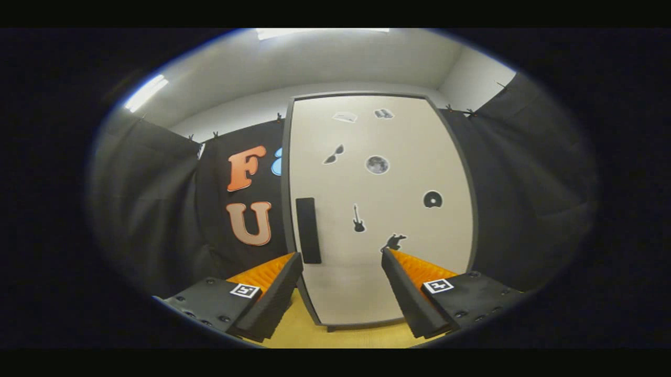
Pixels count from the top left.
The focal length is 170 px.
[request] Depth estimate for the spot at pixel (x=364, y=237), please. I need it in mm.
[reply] around 291 millimeters
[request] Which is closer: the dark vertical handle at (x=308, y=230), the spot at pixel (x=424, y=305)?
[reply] the spot at pixel (x=424, y=305)
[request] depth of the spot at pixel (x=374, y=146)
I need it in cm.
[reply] around 31.2 centimeters
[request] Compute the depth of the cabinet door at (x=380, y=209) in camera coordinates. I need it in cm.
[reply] around 29.6 centimeters
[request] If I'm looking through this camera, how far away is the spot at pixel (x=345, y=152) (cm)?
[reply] around 31.2 centimeters
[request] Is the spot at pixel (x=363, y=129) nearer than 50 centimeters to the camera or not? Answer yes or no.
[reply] yes
